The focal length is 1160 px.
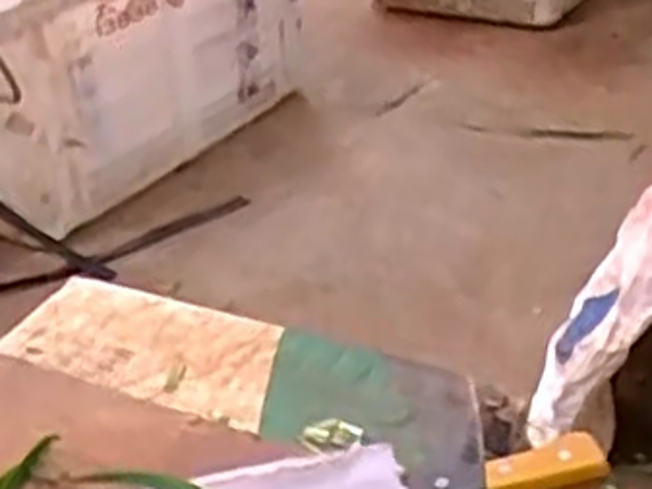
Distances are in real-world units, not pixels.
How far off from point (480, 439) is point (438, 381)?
0.157 ft

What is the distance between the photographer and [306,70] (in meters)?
1.843

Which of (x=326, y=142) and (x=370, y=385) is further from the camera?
(x=326, y=142)

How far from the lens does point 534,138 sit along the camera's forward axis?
1.616 meters

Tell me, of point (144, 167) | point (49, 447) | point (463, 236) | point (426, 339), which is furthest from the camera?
point (144, 167)

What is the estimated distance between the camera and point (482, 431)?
0.654m

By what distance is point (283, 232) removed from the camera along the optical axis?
1.530 meters

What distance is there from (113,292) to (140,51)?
0.823 m

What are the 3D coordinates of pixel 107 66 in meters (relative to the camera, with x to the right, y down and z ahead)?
(-0.282, -0.231, 1.506)

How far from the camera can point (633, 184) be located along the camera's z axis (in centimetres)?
152.1

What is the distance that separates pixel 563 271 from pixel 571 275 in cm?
1.0

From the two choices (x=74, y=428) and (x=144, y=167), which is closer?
(x=74, y=428)

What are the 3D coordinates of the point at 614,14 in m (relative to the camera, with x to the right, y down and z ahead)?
(0.494, -0.395, 1.944)

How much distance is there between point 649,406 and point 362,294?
413mm

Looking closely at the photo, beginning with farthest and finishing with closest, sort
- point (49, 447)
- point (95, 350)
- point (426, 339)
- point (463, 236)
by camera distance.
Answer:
1. point (463, 236)
2. point (426, 339)
3. point (95, 350)
4. point (49, 447)

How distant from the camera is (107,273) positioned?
1.444 meters

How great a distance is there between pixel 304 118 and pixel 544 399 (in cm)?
83.8

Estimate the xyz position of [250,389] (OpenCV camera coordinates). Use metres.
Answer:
(-0.045, 0.087, 0.699)

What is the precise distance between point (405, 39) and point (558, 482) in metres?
1.439

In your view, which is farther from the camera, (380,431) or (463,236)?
(463,236)

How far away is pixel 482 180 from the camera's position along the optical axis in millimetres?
1516

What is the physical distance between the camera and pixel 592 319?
1.044 m

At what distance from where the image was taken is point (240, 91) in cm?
174.7
